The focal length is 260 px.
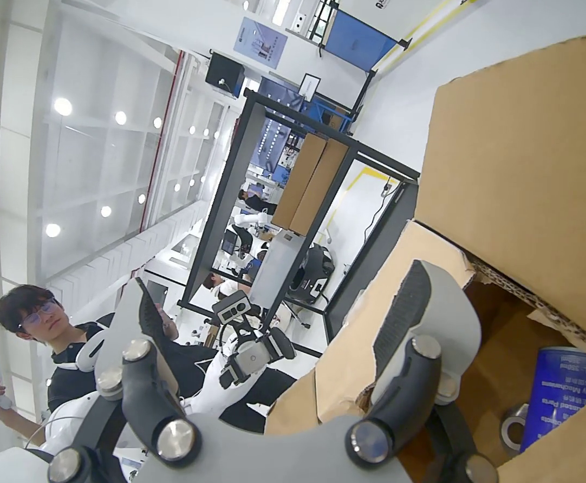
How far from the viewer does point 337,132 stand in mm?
779

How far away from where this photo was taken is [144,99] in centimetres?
433.5

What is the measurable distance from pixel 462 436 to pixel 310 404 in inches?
11.65

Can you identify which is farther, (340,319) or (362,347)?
(340,319)

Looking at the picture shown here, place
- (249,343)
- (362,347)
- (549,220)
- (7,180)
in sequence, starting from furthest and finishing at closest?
(7,180) → (249,343) → (362,347) → (549,220)

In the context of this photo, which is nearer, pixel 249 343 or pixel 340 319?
pixel 249 343

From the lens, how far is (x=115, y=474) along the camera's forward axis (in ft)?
0.200

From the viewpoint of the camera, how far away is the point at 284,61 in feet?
11.112

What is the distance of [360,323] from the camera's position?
295mm

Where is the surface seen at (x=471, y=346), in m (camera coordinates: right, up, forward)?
(0.055, -0.033, 0.079)

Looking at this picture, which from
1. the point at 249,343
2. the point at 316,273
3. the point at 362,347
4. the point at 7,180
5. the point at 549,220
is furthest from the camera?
the point at 7,180

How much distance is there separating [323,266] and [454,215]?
1939 millimetres

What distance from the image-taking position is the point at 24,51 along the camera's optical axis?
8.368 feet

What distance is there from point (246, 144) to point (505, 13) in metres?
1.871

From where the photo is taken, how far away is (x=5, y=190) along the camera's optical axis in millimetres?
2820

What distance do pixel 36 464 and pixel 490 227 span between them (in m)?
0.666

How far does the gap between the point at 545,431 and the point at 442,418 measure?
0.629ft

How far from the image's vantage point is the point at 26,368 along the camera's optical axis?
3.316 metres

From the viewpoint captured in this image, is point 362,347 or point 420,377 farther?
point 362,347

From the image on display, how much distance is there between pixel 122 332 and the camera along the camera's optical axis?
8.7cm

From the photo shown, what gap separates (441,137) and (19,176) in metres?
4.262

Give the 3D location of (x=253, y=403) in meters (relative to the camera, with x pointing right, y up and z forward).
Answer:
(-0.158, -0.641, 1.004)

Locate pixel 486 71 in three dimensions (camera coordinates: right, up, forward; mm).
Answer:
(127, 111, 168)
